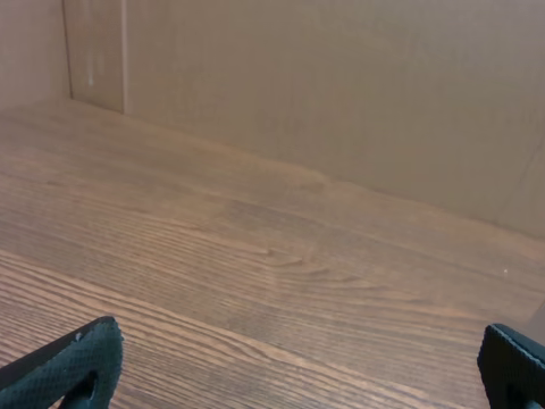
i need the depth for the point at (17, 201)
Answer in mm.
408
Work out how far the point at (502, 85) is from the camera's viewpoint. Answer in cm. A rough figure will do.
48
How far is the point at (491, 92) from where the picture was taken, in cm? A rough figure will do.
49
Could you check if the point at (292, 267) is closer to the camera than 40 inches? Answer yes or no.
Yes
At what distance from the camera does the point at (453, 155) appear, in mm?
543
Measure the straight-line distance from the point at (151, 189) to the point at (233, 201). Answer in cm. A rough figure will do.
10
